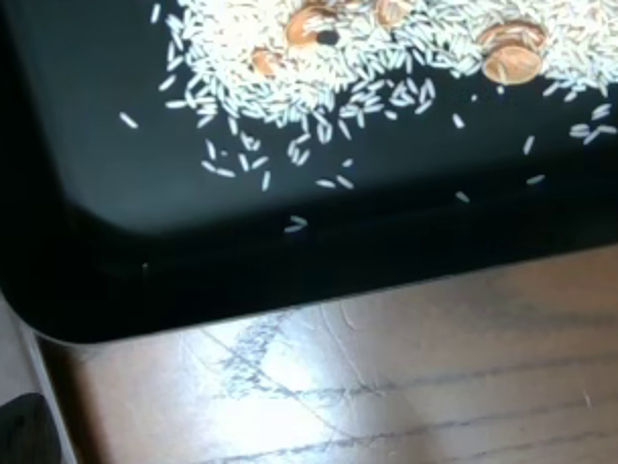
(1) In three-dimensional space, how far apart are the point at 474,200 and the point at 497,7? [centimeters]
Solution: 6.6 cm or so.
(2) distance the point at 436,379 and the point at 572,432
[centimeters]
Solution: About 6.2 cm, straight-line.
(3) Please tell me the depth of the point at 497,243 as seen from the camera. [centimeters]
Solution: Somewhere near 21.2 cm.
(4) Where along the depth axis is the point at 474,200, counting from the camera? [centimeters]
Solution: Roughly 23.2 cm from the viewpoint.
(5) What distance separates the point at 515,141 from the camera? [centimeters]
Solution: It's about 22.6 cm away.
